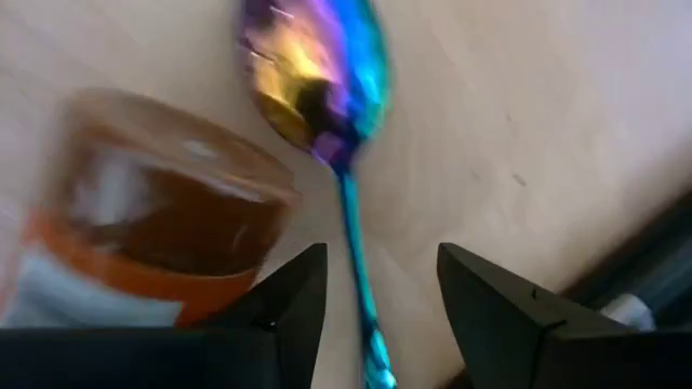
Which would survive longer if the image were gradually cropped from the left: the orange-labelled jar seen at [141, 232] or the iridescent spoon seen at [318, 75]?
the iridescent spoon
Sweeping a vertical line from the image's left edge toward its right, would it reach the orange-labelled jar seen at [141, 232] before the iridescent spoon seen at [318, 75]?
yes
